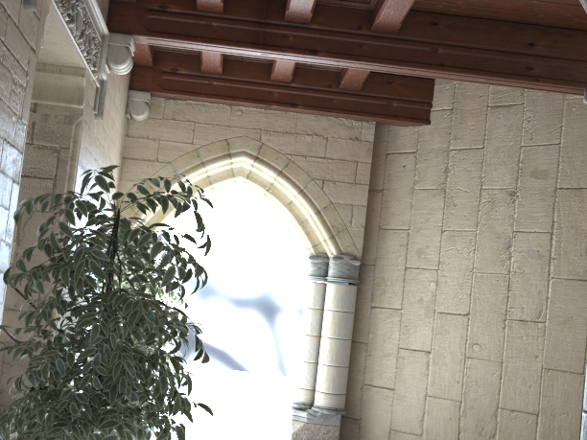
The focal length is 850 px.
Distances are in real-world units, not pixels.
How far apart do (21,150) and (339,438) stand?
14.9 feet

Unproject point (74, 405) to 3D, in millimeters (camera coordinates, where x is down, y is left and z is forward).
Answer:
(567, 670, 2542)

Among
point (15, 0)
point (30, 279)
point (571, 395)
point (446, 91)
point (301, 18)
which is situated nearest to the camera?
point (30, 279)

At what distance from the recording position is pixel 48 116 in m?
5.14

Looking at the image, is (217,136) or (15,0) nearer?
(15,0)

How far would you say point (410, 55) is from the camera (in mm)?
5830

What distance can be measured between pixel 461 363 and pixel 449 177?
1523mm

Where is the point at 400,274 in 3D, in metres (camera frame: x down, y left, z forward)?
(0.47, -0.90, 7.27)

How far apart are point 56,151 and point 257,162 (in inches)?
96.5

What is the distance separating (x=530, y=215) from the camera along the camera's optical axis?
6618 mm

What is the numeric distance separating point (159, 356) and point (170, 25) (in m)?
3.38

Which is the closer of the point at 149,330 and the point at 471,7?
the point at 149,330

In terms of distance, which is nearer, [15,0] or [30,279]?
[30,279]

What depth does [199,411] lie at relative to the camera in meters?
9.63

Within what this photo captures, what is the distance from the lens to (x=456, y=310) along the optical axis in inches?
271

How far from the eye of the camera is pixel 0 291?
3.64 metres

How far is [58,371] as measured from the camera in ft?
8.48

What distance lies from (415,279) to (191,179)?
2.08 metres

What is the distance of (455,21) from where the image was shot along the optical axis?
19.3 ft

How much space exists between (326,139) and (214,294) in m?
2.47

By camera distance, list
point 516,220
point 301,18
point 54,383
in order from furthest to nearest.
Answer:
point 516,220, point 301,18, point 54,383

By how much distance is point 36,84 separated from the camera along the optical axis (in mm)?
5122

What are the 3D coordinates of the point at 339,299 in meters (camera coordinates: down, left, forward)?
(0.67, -0.38, 7.20)
